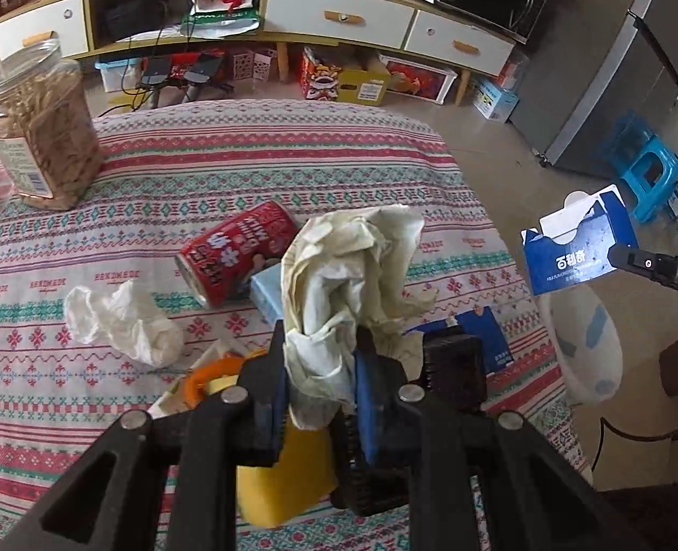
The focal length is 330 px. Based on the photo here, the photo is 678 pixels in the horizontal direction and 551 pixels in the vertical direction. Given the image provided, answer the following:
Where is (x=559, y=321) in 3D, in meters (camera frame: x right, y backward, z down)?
(0.353, -0.444, 0.081)

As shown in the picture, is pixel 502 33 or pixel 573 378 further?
pixel 502 33

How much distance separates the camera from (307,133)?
36.6cm

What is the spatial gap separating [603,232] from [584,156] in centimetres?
137.6

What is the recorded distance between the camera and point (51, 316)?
0.615 feet

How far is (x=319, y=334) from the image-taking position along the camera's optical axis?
95mm

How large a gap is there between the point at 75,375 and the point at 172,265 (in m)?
0.121

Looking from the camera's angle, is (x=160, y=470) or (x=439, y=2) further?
(x=439, y=2)

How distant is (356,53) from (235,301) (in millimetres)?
1195

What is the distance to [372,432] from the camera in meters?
0.075

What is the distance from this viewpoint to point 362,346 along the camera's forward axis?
4.01 inches

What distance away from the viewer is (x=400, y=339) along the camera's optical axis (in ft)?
0.422

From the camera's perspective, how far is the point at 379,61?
3.322 ft

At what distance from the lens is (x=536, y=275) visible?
25.2 cm

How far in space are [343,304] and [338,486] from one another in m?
0.143

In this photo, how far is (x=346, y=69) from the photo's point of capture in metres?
0.897

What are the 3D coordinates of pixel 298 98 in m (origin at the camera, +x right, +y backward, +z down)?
(-0.129, -0.961, -0.573)

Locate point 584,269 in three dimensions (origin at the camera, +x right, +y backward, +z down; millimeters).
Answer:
(202, -218, -1)

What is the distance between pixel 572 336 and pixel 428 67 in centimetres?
108.0

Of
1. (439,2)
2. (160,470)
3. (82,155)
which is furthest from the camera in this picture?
(439,2)

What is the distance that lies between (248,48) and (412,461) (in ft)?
3.876

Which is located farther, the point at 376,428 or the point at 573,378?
the point at 573,378

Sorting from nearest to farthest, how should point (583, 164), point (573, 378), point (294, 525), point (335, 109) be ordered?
point (294, 525) → point (573, 378) → point (335, 109) → point (583, 164)
